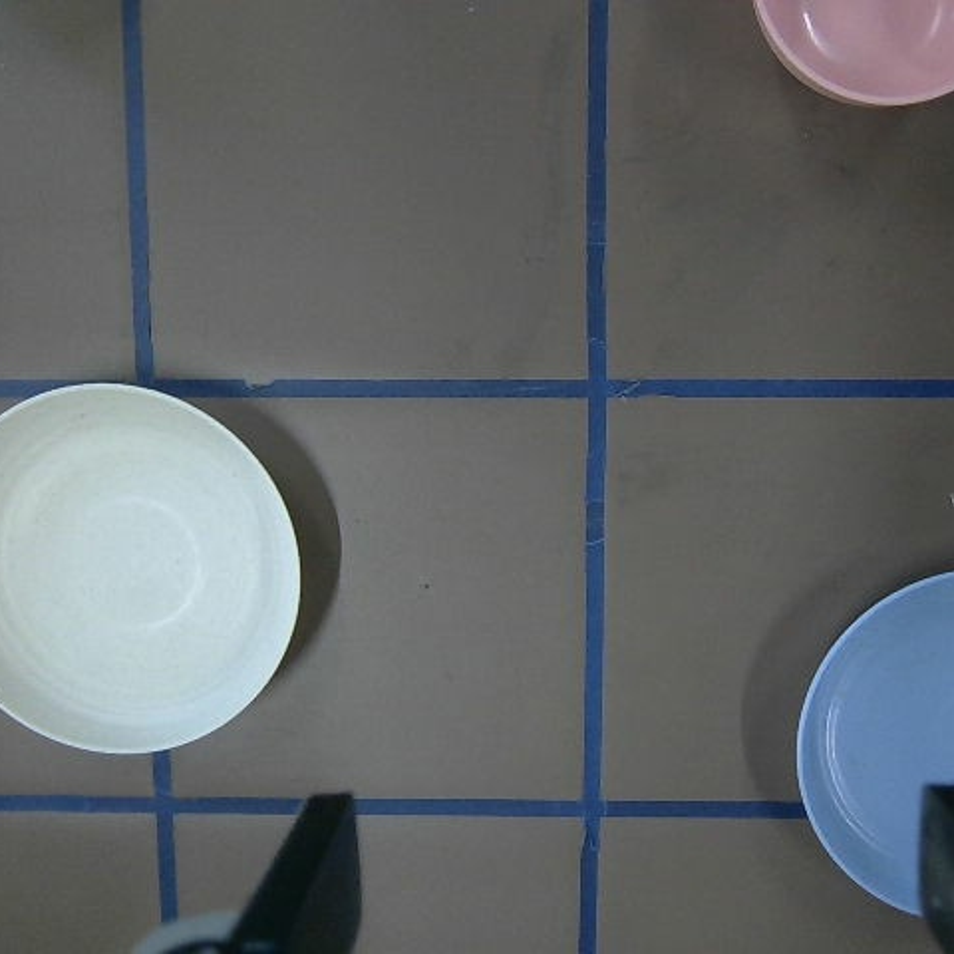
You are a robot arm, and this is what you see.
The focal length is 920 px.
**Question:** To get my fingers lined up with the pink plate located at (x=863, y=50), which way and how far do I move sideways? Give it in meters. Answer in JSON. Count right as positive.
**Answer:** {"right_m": 0.141}

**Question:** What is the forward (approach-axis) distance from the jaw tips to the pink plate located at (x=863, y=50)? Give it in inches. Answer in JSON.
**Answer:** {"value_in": 13.5}

